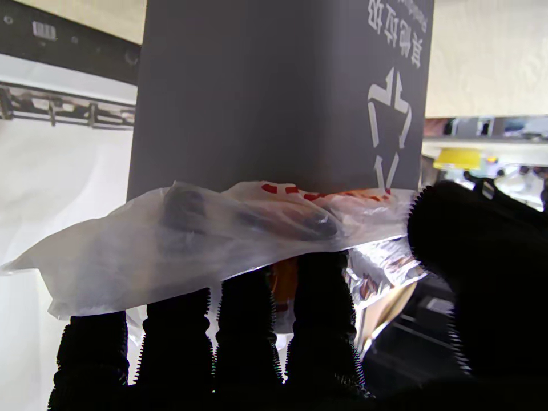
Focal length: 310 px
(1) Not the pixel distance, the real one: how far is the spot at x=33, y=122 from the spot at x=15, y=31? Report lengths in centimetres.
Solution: 10.8
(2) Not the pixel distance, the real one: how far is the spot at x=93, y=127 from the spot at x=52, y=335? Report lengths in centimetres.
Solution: 29.4
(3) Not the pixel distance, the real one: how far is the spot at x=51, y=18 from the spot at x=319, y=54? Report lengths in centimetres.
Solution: 43.2
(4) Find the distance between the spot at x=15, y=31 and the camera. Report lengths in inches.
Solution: 13.8
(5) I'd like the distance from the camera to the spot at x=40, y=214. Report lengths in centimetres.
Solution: 37.9
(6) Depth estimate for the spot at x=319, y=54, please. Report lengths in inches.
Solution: 5.6
